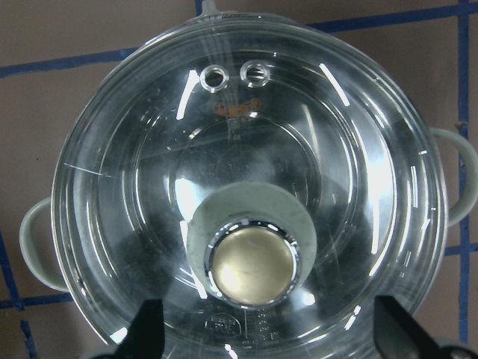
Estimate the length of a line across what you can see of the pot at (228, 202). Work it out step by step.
Actual span ≈ 23.7 cm
Edge pixels: (80, 114), (423, 298)
Span in pixels = sqrt((423 - 80)^2 + (298 - 114)^2) = 389 px
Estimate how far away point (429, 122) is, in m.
0.332
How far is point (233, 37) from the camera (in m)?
0.200
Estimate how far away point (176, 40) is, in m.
0.196
